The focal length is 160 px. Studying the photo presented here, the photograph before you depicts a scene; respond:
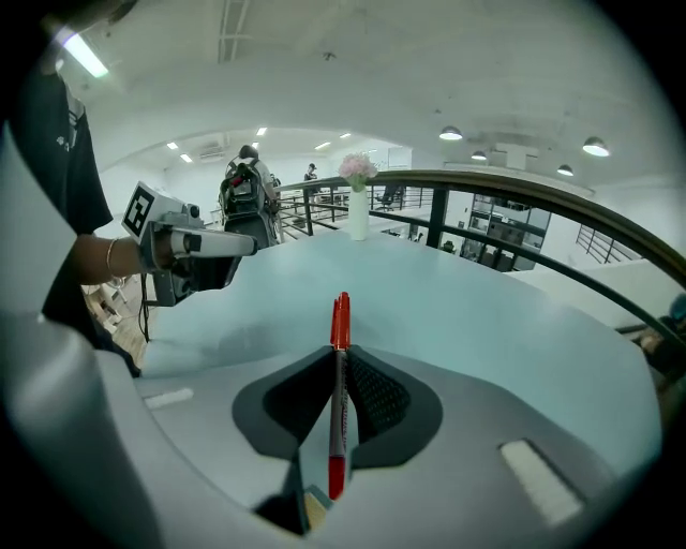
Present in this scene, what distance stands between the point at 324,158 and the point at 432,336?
251.99 inches

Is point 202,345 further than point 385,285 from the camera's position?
No

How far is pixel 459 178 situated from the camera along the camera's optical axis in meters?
0.495

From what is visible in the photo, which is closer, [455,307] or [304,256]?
[455,307]

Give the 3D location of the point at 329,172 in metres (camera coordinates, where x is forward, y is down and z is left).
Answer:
(5.271, -3.408, 0.513)

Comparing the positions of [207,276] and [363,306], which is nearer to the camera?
[207,276]

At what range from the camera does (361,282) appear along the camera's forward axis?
0.363m

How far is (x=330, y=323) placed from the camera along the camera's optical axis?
263 millimetres

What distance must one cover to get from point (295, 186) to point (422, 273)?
1.897 metres

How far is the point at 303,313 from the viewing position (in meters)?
0.285

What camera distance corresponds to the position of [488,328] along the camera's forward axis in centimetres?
21.5

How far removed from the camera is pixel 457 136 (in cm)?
259.1

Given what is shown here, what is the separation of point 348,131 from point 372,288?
435.9 centimetres

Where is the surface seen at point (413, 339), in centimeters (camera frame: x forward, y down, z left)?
(22.3, 10.8, -10.4)

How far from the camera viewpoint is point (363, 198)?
0.544 m

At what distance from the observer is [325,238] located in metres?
0.650

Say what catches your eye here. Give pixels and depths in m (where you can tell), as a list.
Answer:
- table (482,311): 0.251 m
- red pen (338,414)

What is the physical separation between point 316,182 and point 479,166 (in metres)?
6.405
